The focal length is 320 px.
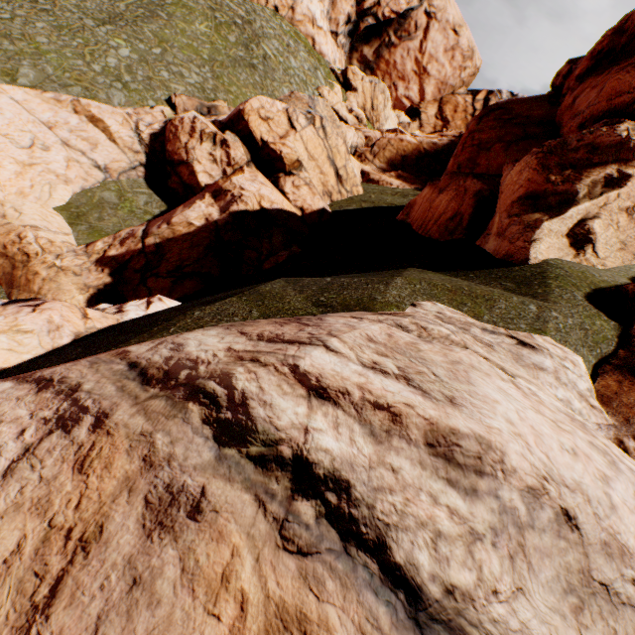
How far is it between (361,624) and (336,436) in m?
0.75

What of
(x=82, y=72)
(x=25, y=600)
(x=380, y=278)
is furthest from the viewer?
(x=82, y=72)

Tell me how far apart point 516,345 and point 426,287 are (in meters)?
1.72

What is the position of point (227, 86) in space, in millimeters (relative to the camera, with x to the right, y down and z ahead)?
(-8255, -21207, 29188)

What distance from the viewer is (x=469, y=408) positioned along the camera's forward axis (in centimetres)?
185

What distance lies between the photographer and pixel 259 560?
1.29 m

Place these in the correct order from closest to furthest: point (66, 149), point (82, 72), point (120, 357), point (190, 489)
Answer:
point (190, 489), point (120, 357), point (66, 149), point (82, 72)

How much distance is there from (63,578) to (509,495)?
6.18ft

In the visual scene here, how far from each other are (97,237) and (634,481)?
817 inches

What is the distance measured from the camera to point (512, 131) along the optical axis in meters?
11.9

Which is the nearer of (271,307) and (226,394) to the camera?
(226,394)

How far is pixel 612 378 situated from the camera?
4.02 m

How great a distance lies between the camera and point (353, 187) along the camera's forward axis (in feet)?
86.2

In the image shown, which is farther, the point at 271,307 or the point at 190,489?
the point at 271,307

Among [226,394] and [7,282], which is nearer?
[226,394]

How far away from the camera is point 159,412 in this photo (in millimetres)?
1916

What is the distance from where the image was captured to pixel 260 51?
111 ft

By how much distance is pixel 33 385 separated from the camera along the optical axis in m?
2.25

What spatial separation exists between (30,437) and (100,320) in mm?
5623

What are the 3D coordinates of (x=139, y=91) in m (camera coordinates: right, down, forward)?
(-13.23, -16.77, 23.59)

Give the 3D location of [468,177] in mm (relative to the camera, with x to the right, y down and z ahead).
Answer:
(5678, -5268, 11914)

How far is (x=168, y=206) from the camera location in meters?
20.3

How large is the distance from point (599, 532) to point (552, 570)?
0.98 feet
